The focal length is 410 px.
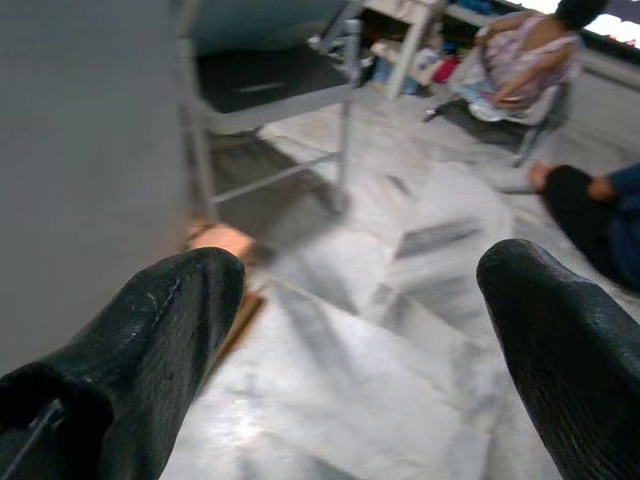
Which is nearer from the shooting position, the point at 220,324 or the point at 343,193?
the point at 220,324

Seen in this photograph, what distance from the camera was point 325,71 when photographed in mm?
907

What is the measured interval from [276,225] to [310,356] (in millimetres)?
370

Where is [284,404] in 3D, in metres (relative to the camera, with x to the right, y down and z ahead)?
(-0.070, 0.326, 0.779)

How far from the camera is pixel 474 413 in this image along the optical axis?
0.835 m

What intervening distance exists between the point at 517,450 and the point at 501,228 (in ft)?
2.181

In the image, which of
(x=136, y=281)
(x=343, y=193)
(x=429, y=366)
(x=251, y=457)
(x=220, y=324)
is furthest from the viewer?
(x=343, y=193)

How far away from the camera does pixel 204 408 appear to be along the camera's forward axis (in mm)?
748

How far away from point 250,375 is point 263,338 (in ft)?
0.273

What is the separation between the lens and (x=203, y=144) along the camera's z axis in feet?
2.530

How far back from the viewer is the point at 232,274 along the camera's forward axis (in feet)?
0.328

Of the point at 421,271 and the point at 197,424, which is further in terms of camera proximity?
the point at 421,271

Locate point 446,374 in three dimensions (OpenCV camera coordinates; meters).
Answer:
(0.275, 0.303, 0.880)

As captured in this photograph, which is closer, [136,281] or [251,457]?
[136,281]

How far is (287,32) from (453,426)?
2.879ft

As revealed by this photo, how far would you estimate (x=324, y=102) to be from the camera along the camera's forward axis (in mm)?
881

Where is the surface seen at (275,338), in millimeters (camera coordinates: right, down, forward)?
(-97, 219, 863)

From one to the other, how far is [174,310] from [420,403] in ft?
2.823

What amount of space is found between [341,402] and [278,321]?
0.215 metres

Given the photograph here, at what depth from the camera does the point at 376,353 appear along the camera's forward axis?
0.882 metres

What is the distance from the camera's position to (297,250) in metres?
1.029

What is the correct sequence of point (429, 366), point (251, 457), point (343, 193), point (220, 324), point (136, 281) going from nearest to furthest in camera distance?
point (136, 281)
point (220, 324)
point (251, 457)
point (429, 366)
point (343, 193)

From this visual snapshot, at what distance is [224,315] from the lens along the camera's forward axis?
0.093 meters
